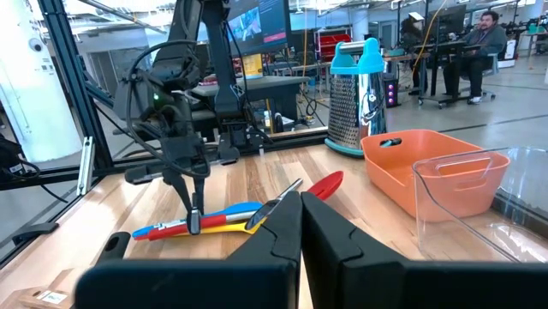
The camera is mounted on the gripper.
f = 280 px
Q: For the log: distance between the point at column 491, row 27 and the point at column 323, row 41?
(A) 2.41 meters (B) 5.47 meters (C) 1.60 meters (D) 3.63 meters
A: A
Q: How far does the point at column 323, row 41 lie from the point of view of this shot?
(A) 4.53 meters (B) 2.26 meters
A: A
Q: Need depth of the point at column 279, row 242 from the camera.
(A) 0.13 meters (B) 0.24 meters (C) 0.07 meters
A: C
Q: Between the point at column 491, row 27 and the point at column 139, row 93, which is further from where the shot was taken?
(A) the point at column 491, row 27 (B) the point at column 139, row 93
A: A
